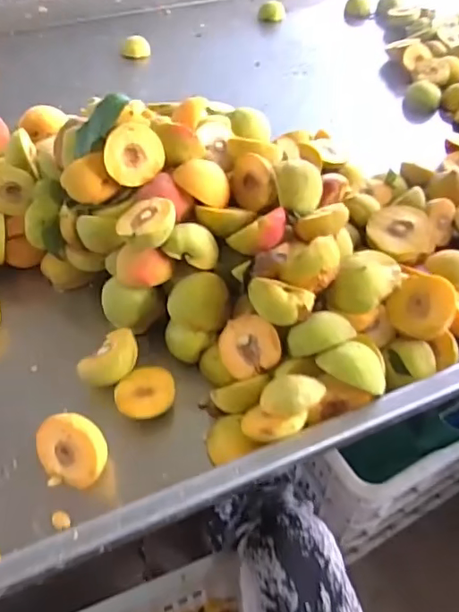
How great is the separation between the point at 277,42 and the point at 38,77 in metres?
0.479

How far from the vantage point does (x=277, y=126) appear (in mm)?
909

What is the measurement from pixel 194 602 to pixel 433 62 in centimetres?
95.4

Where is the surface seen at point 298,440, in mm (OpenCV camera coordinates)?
(57, 112, 451)

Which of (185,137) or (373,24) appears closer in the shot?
(185,137)

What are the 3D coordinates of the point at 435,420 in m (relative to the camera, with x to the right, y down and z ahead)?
(0.235, 0.131, 0.617)

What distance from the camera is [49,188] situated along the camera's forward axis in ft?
2.043

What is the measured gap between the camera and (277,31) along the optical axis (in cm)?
117.4

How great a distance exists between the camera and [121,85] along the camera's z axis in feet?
3.399

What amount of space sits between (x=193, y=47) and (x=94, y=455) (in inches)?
35.75

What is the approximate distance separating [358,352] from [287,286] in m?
0.086

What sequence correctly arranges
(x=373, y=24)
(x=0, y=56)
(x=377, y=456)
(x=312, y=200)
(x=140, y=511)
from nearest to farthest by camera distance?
(x=140, y=511), (x=312, y=200), (x=377, y=456), (x=0, y=56), (x=373, y=24)

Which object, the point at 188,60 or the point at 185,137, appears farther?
the point at 188,60

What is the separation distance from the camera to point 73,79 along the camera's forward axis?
1.037 m

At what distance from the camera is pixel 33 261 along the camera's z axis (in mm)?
644

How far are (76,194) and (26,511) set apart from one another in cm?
31.4

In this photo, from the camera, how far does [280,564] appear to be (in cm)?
41.7

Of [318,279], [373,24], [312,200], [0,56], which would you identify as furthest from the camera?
[373,24]

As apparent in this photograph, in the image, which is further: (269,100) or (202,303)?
(269,100)

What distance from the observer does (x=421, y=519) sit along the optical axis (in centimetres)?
83.2

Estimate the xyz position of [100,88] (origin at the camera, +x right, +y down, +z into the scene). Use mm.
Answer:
(-239, -404, 1019)

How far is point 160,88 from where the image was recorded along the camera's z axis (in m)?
1.008

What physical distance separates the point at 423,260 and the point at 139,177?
0.342m
